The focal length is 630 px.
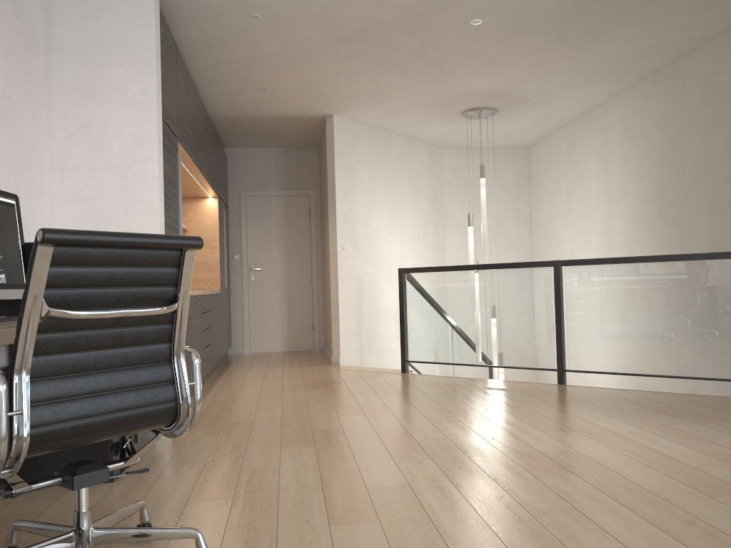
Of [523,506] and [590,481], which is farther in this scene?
[590,481]

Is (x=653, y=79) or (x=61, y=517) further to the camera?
(x=653, y=79)

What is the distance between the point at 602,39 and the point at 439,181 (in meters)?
3.75

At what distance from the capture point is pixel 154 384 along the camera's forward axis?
183 centimetres

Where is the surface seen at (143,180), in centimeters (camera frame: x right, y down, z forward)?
(-129, -54, 367)

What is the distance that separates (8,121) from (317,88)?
328 cm

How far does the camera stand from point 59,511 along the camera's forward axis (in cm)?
244

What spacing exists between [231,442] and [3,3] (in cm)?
249

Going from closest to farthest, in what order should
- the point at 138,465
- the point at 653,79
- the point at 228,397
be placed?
the point at 138,465 → the point at 228,397 → the point at 653,79

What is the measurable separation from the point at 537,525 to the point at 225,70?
4.48 metres

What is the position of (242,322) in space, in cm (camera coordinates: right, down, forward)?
(-160, 63, 823)

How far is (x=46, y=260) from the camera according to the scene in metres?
1.51

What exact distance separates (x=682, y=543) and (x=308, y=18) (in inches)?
150

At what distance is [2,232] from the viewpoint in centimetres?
262

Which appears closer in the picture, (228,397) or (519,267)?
(228,397)

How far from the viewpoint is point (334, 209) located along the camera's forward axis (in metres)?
6.82

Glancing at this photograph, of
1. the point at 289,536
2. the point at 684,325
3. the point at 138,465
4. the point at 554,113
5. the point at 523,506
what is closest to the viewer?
the point at 289,536

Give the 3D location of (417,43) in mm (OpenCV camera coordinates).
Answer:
(405, -1780, 4881)

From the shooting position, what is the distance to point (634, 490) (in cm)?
249

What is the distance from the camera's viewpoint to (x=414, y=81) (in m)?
5.80

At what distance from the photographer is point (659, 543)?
6.52 ft

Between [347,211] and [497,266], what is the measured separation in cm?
212

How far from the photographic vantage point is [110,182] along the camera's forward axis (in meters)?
3.65
